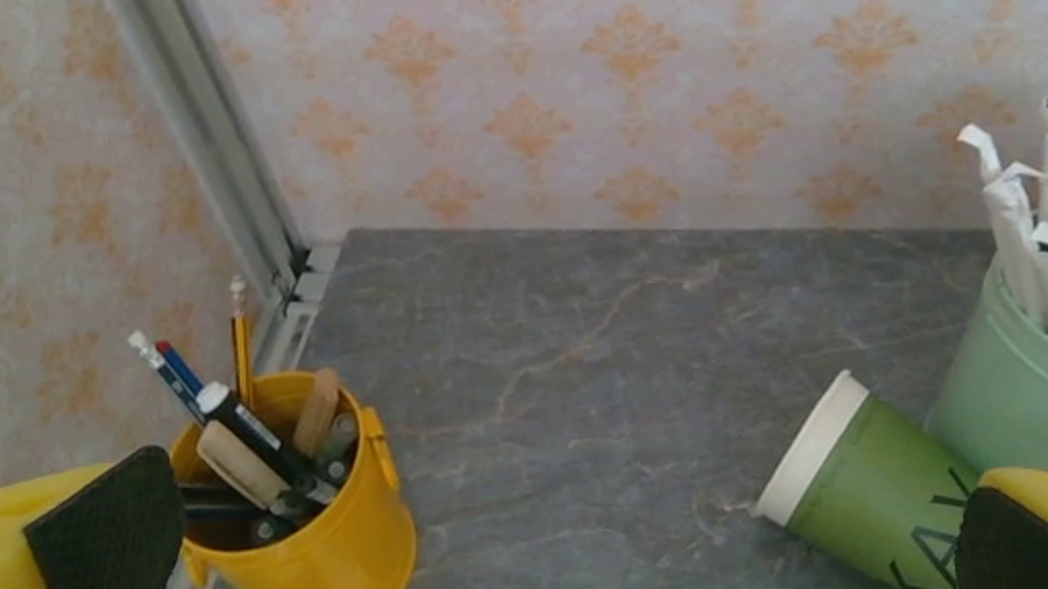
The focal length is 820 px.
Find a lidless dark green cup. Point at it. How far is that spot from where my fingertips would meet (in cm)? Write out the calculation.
Where the fingertips would meet: pixel (562, 505), depth: about 9.4 cm
Lidless dark green cup: pixel (867, 490), depth: about 37.8 cm
Forward = object depth - fingertip depth = 37.8 - 9.4 = 28.4 cm
Right of the fingertips: about 14.6 cm
Down from the fingertips: about 9.9 cm
Distance = sqrt(forward^2 + right^2 + down^2) = sqrt(28.4^2 + 14.6^2 + 9.9^2) = 33.4 cm
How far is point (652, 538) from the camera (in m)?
0.44
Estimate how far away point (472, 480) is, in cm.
48.0
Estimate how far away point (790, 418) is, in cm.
48.8
